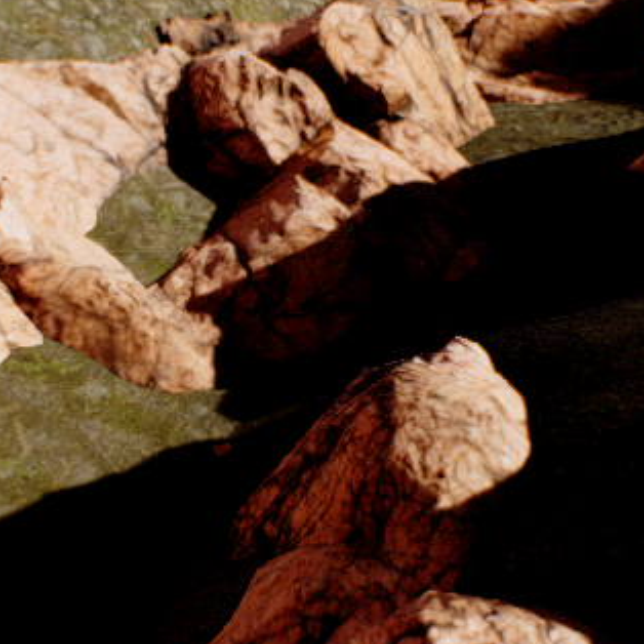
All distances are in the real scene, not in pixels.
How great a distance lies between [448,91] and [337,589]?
88.6ft

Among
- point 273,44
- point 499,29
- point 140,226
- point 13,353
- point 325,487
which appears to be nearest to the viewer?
point 325,487

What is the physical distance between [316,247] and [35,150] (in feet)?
35.7

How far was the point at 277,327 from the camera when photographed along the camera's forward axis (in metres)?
20.2

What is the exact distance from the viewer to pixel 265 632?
829 centimetres

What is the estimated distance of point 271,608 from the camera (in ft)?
28.2

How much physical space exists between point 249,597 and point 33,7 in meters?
28.0

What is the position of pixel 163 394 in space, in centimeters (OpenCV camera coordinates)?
(-454, 205, 1784)

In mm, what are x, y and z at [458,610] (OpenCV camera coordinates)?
(1217, 2731, 6500)

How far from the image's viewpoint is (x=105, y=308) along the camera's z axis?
18400mm

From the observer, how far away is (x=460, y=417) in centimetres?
968

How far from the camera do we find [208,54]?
98.3 feet

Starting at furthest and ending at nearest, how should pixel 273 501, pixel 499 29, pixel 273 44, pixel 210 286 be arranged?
pixel 499 29 > pixel 273 44 > pixel 210 286 > pixel 273 501

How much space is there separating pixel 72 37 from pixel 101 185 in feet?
27.5

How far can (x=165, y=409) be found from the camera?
57.3 feet

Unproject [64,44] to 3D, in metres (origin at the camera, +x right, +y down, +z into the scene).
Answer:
(-11.15, -11.95, 26.82)

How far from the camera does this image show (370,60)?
27.9 metres

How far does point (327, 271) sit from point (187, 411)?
6414mm

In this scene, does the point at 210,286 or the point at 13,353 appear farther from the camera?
the point at 210,286

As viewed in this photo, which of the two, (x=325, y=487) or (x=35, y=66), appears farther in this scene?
(x=35, y=66)

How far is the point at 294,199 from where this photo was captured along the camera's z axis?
73.9 ft

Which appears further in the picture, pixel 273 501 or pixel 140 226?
pixel 140 226

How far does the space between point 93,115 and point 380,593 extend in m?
22.4
